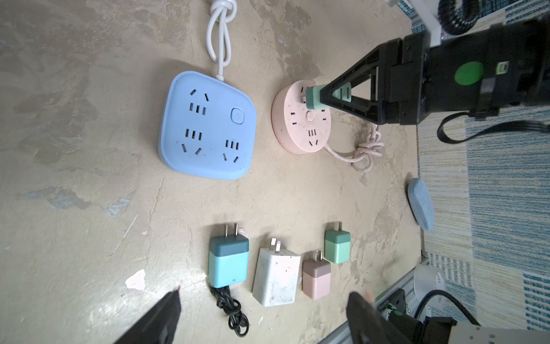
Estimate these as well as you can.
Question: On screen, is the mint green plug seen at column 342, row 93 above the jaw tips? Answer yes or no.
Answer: yes

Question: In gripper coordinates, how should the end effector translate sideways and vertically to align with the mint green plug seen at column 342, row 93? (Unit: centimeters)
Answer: right: 9.2 cm, then up: 5.8 cm

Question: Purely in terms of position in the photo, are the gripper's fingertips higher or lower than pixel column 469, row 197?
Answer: lower

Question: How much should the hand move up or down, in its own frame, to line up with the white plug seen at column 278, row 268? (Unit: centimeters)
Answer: down: 12.9 cm

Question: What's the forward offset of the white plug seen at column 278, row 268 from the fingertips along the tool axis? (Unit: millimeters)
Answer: 101 mm

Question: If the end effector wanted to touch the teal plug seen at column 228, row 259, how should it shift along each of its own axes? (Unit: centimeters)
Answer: left: 4.2 cm, then down: 9.4 cm, then forward: 8.5 cm

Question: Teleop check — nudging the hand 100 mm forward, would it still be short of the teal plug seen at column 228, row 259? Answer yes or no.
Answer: no

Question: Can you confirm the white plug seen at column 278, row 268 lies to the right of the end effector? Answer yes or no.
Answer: yes

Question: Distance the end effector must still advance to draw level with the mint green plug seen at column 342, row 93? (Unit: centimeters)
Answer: 17.8 cm

